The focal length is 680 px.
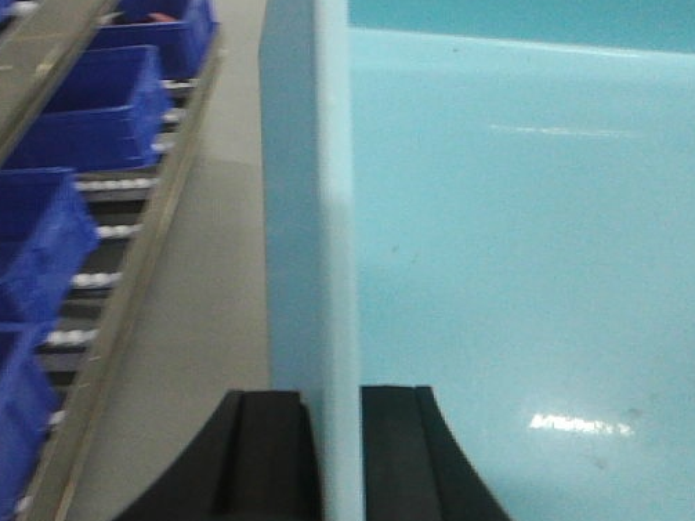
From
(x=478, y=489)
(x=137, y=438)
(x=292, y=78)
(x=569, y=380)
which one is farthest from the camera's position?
(x=137, y=438)

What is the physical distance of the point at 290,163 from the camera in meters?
0.16

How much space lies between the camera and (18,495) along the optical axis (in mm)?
933

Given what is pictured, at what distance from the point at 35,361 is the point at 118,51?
2.314 ft

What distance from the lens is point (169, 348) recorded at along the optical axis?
1.47 m

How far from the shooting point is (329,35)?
12.4cm

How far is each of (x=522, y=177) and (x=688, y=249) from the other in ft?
0.19

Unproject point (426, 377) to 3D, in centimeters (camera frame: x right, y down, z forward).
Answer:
(2.3, 3.4, 20.3)

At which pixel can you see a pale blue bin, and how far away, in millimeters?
[556,279], 227 millimeters

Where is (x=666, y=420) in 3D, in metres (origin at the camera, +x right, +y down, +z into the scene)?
(0.094, 0.047, 0.211)

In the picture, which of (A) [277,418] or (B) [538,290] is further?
(B) [538,290]

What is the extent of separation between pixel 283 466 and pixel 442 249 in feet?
0.48

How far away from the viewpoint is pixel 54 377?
1088 mm

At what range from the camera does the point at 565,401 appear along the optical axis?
0.21m

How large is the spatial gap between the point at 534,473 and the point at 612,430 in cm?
3.1

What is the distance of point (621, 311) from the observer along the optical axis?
8.85 inches

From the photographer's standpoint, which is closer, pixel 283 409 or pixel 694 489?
pixel 283 409

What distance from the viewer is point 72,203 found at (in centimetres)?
113.3
